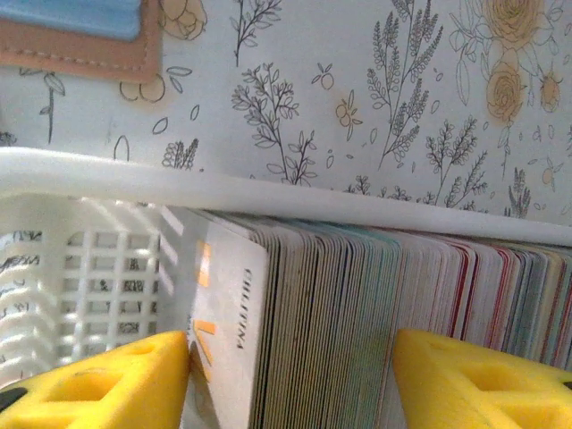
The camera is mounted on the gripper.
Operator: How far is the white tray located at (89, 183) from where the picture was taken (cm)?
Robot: Maybe 7.1 cm.
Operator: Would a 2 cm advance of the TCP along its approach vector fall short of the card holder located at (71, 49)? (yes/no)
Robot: Yes.
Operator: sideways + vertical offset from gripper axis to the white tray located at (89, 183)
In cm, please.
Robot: Translate 4.2 cm left and 4.7 cm up.
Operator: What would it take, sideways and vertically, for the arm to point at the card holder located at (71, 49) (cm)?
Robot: 6.2 cm left and 7.3 cm up should do it.
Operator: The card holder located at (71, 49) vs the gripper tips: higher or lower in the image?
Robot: In the image, the card holder located at (71, 49) appears higher than the gripper tips.
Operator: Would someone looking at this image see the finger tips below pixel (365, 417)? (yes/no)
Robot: No.
